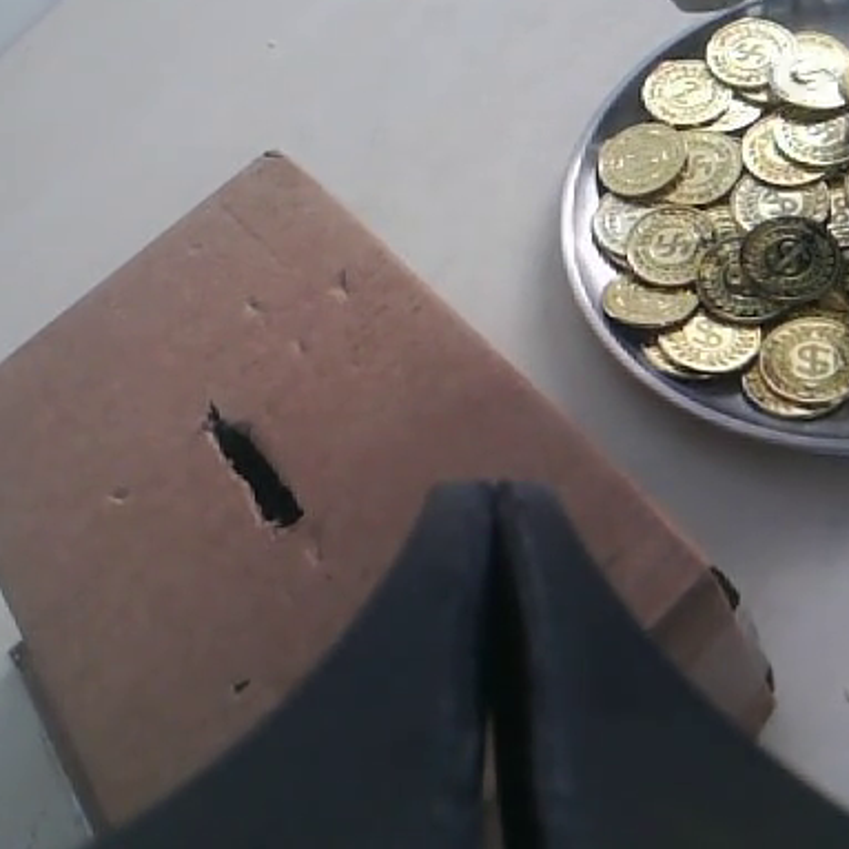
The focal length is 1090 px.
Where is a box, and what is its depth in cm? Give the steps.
Position in the image: (174, 599)
Endpoints: (75, 789), (553, 407)
Span in pixels = √((553 − 75)² + (789 − 407)²) = 612 px
True span ≈ 13.7 cm
Depth = focal length × true span ÷ span in pixels = 1090 × 13.7 ÷ 612 = 24.4 cm
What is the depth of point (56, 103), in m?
0.559
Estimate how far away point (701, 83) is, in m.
0.425
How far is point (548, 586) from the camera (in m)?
0.092
